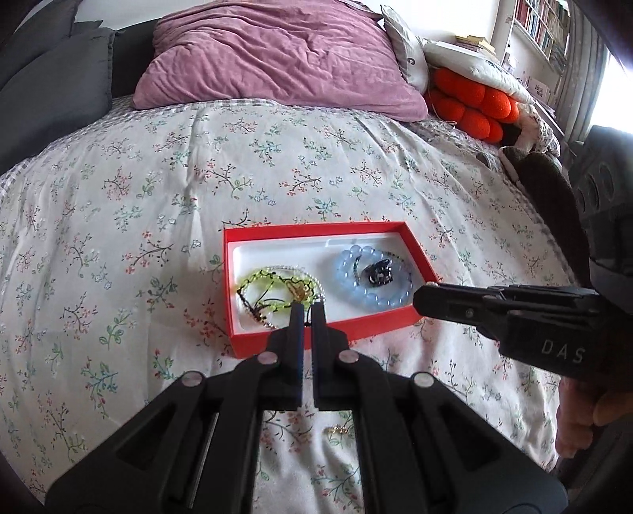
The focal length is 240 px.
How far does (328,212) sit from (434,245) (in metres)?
0.15

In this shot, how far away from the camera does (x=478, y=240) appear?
12.84 inches

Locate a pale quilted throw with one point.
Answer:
(474, 63)

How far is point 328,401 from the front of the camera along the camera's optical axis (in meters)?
0.07

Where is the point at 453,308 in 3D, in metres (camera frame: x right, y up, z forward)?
(0.079, -0.032, 0.111)

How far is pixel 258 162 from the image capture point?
0.32 m

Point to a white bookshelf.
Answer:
(542, 28)

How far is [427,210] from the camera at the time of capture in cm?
34.0

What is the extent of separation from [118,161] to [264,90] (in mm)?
361

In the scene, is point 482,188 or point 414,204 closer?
point 414,204

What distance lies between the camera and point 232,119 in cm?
35.6

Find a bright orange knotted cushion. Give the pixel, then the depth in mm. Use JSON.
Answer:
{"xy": [474, 106], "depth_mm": 592}

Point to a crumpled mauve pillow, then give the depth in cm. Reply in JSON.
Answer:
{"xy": [276, 55], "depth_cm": 44.7}

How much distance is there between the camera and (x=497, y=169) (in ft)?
1.40

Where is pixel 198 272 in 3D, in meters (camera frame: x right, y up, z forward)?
(-0.104, -0.023, 0.218)

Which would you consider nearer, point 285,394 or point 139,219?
point 285,394

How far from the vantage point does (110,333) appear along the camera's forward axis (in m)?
0.15

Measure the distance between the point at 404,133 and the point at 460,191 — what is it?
172 mm

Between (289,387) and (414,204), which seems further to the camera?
(414,204)

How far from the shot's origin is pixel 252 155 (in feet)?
1.05

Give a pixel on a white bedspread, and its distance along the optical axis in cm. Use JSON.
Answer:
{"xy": [158, 189], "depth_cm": 27.4}

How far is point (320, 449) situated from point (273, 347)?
12.6 centimetres
